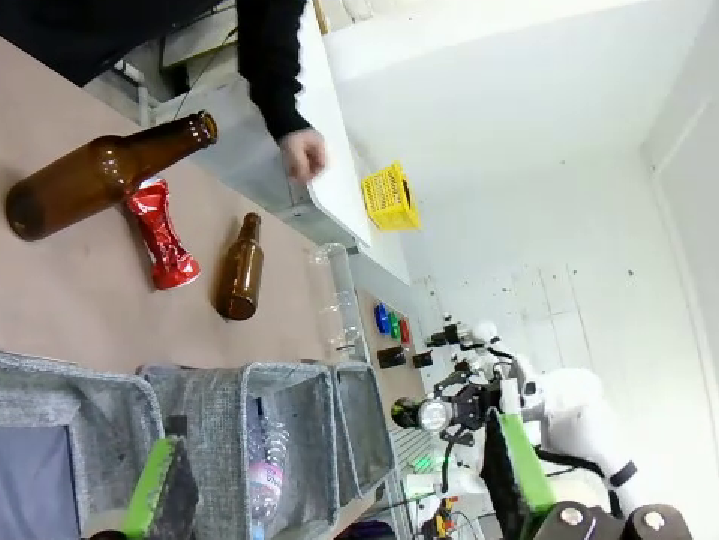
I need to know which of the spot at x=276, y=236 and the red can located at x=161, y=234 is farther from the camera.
the spot at x=276, y=236
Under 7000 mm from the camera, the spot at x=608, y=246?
yes
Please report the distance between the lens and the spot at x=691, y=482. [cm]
311 cm
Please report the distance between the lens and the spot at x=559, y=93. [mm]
2633 mm
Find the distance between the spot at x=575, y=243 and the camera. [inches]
142 in
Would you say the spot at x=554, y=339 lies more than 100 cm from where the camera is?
yes
